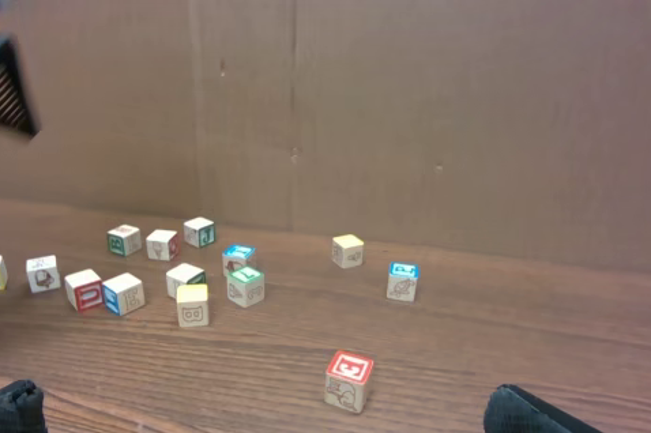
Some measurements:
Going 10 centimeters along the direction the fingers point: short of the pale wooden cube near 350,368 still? yes
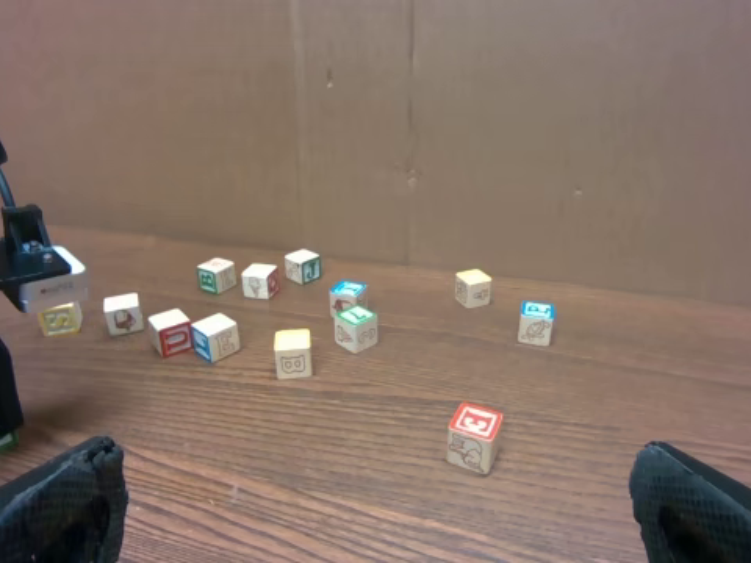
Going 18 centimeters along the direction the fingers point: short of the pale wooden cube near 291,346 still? yes
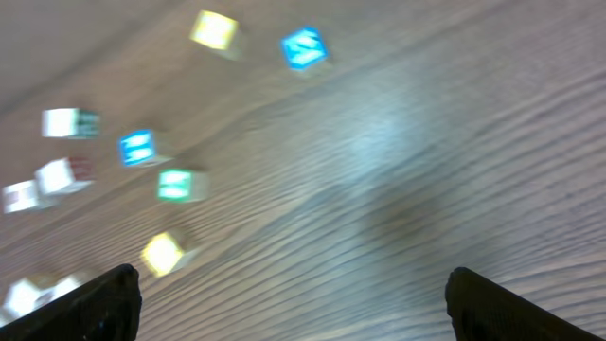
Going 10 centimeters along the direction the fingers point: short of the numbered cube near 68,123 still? yes
